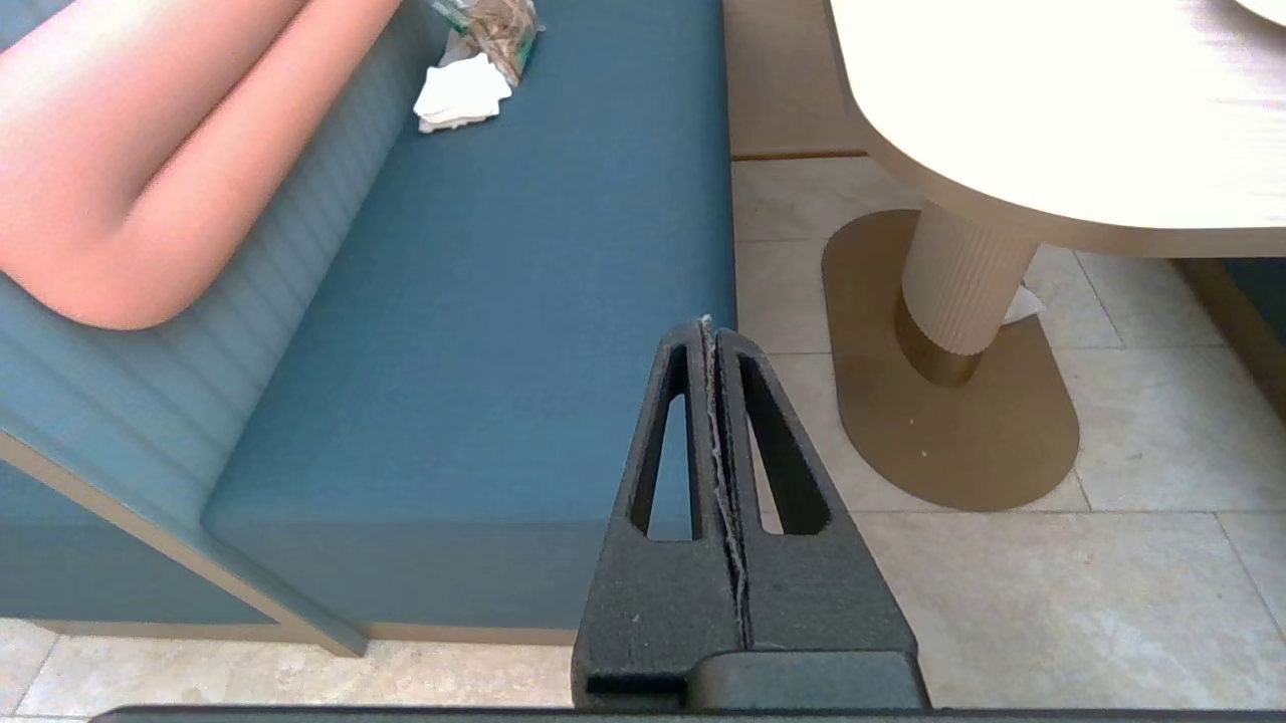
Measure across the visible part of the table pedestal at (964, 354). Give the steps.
Real span ~ 38.7 cm
Opposite edges: (837, 385), (1044, 336)
Span in the image = sqrt((1044 - 837)**2 + (385 - 336)**2) = 213 px
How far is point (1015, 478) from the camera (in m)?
0.985
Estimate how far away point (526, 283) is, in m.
0.723
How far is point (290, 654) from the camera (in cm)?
92.4
